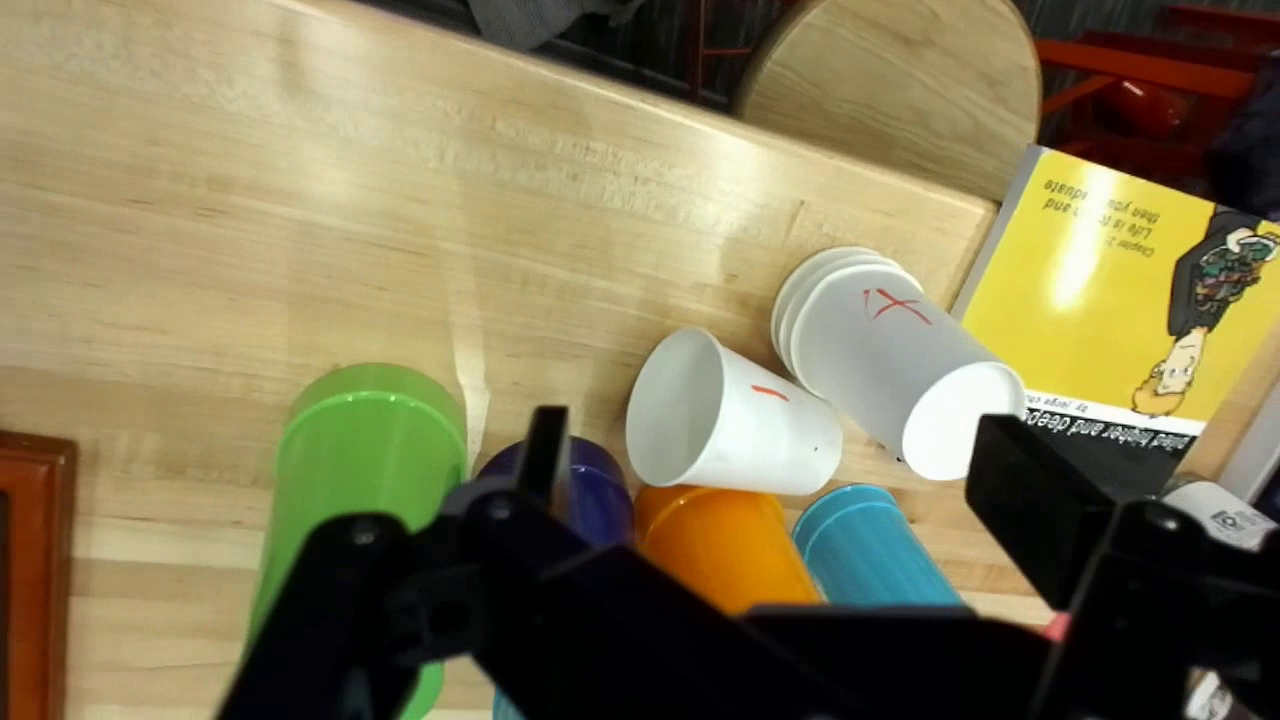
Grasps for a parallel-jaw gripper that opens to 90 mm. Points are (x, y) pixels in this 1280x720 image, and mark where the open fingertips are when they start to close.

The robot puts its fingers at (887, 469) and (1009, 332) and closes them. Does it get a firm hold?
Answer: Yes

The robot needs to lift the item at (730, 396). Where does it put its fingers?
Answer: [[850, 456], [983, 300]]

